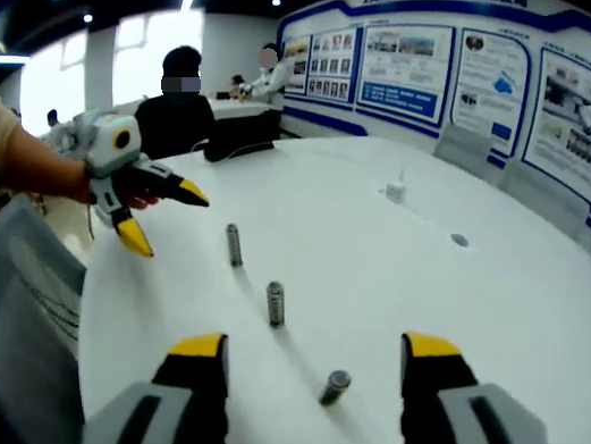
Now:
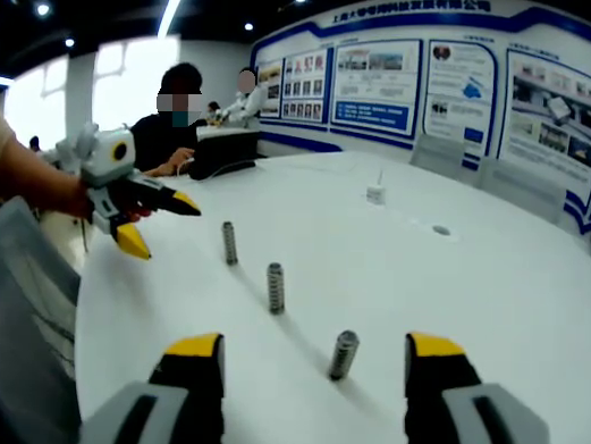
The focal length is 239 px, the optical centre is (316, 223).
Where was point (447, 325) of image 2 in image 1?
hidden
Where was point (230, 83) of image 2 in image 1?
[255, 57]
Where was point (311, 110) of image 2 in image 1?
[337, 89]
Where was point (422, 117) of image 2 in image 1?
[450, 106]
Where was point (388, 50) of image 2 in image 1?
[419, 35]
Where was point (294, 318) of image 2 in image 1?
[292, 334]
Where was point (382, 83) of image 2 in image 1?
[412, 68]
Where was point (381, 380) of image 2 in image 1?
[370, 408]
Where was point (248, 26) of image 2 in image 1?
[276, 1]
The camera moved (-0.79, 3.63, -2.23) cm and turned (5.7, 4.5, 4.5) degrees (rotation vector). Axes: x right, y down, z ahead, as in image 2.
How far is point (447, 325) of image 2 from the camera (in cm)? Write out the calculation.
Match in image 1: hidden, so can't triangulate
Depth by eye ≈ 21.9 cm
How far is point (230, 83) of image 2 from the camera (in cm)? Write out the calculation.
Match in image 1: (255, 57)
Lens distortion: too large to triangulate
Depth by eye ≈ 395.2 cm
